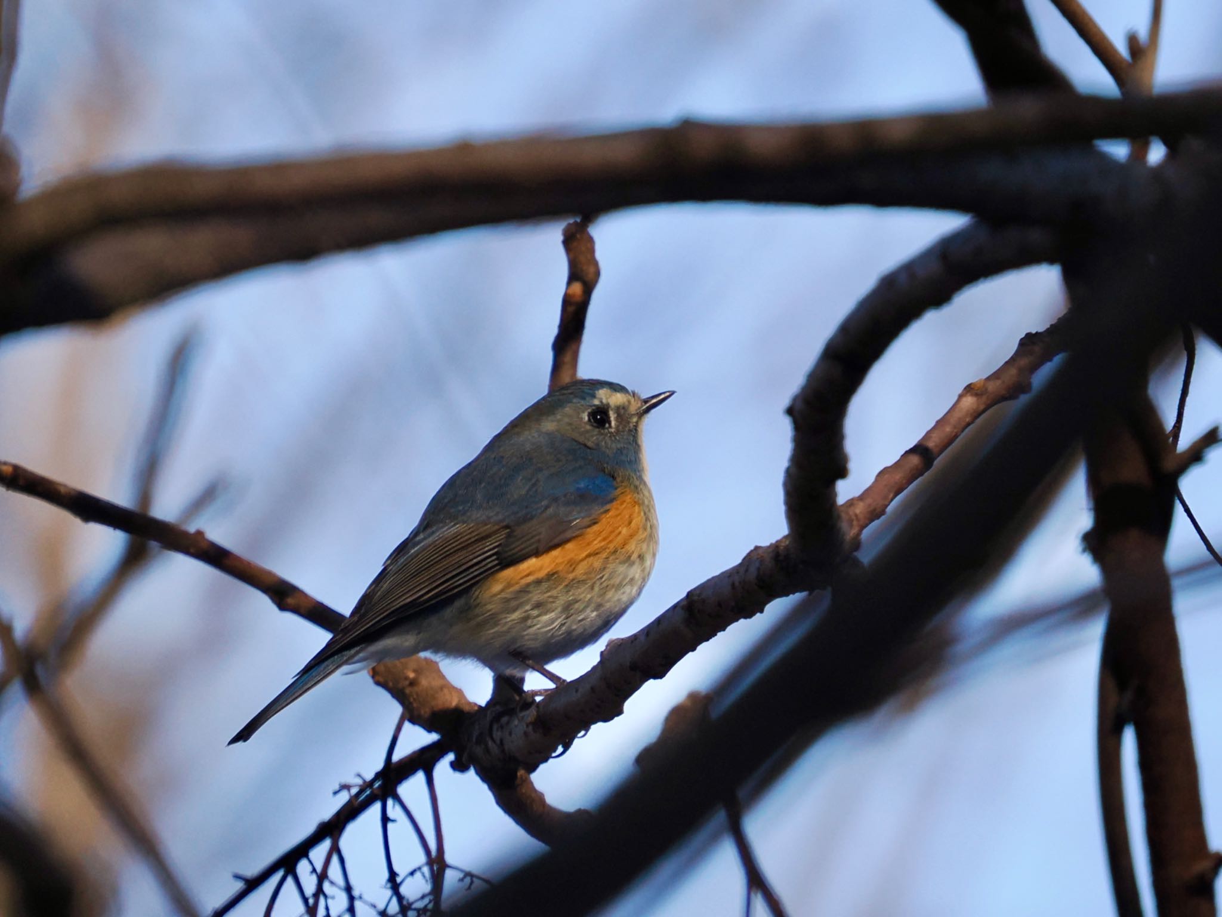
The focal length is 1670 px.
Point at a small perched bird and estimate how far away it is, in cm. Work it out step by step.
Pixel: (516, 548)
Edge pixels: (230, 742), (670, 394)
Size in pixels = √((670 - 230)² + (742 - 394)²) = 561 px
Real size ≈ 12.8 cm
Depth = focal length × real size / size in pixels = 1670 × 12.8 / 561 = 38.1 cm
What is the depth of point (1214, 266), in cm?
17.8
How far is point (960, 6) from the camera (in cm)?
26.4
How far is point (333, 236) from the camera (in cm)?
20.5
